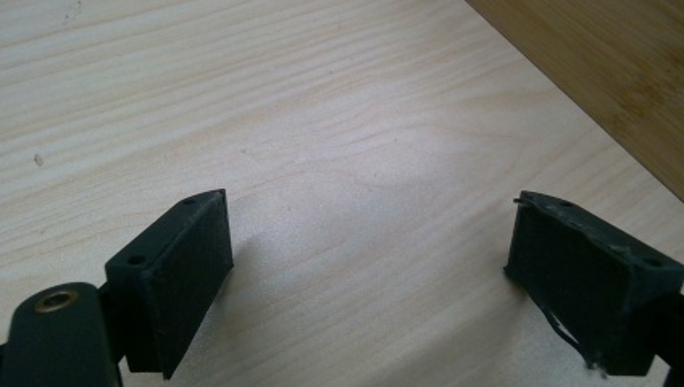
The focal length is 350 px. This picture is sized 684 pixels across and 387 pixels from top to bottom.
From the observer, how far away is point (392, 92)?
13.2 centimetres

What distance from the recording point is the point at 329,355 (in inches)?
3.51

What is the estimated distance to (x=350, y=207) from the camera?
109mm

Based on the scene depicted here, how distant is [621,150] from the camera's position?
0.118 m

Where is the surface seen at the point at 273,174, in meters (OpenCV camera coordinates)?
(-0.022, -0.006, 0.115)

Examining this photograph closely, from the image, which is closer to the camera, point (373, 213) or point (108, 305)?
point (108, 305)

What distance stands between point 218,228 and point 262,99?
6.2 cm

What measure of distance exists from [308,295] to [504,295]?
0.054 metres

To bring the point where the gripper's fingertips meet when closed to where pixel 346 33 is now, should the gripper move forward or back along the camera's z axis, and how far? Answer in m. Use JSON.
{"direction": "forward", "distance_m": 0.034}

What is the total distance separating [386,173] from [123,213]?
0.084 m

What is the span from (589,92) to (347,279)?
0.106 meters

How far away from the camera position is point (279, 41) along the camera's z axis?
14.6 cm

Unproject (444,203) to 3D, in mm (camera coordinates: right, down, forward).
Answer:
(32, 3, 109)

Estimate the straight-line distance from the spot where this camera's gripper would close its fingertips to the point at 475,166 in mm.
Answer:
38

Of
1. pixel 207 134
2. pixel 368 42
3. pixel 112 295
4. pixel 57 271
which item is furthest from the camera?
pixel 368 42

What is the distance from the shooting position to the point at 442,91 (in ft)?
0.432

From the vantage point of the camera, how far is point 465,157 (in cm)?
11.8

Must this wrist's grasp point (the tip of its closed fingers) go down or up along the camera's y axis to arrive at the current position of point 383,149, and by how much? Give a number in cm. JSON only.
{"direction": "up", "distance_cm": 2.3}

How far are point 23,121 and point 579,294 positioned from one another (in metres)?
0.178

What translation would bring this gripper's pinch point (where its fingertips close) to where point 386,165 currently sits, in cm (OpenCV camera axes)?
(0.5, -1.7, 0.3)

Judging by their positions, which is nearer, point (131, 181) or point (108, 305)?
point (108, 305)

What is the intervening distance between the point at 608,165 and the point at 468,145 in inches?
1.82

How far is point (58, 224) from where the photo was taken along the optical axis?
4.21 inches

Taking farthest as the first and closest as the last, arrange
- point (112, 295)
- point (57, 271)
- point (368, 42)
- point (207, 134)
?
point (368, 42), point (207, 134), point (57, 271), point (112, 295)

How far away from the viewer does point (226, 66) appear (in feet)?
0.455

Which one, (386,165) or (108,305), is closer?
(108,305)

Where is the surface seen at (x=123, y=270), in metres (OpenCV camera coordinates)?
(-0.037, 0.013, 0.059)
